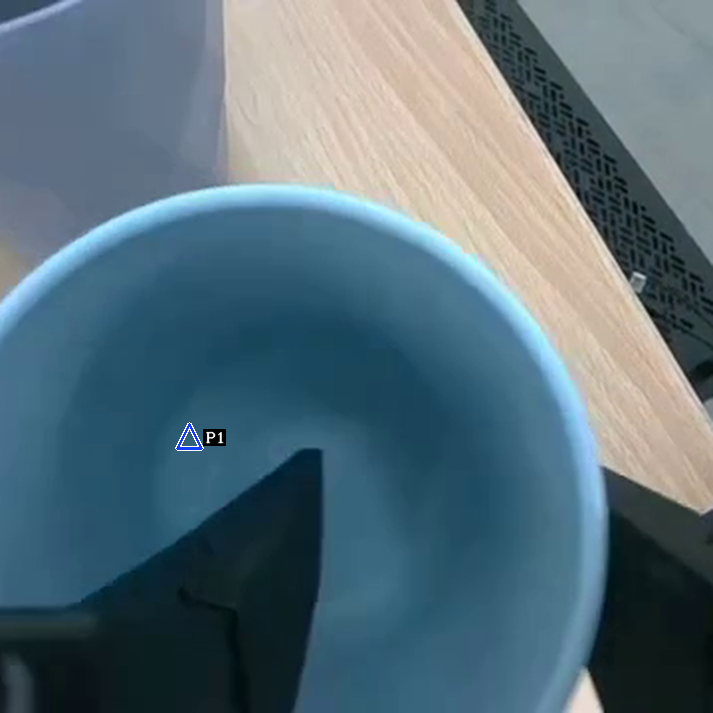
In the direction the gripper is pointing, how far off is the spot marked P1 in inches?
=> About 1.2 in
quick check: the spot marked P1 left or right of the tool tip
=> Left
